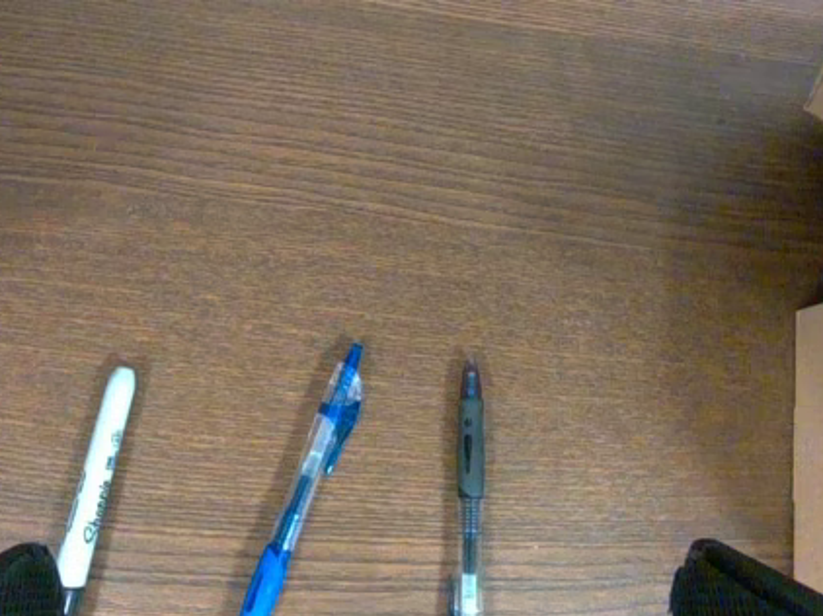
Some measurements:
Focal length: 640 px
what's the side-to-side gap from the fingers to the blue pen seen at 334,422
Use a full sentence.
I need to move sideways to line up with the blue pen seen at 334,422, and the move is 1.8 cm to the left.

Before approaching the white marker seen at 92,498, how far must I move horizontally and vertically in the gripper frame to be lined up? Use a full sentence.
The in-plane displacement from the gripper axis to the white marker seen at 92,498 amounts to 11.1 cm to the left and 8.6 cm down.

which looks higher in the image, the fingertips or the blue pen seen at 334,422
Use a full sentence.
The blue pen seen at 334,422 is higher in the image.

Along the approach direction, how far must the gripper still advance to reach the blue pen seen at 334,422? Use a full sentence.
Looking down the gripper's axis, the fingertips are behind the blue pen seen at 334,422 by 15.0 cm.

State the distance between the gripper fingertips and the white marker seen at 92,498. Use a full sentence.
Measured from the fingertips, the white marker seen at 92,498 is 18.8 cm away.

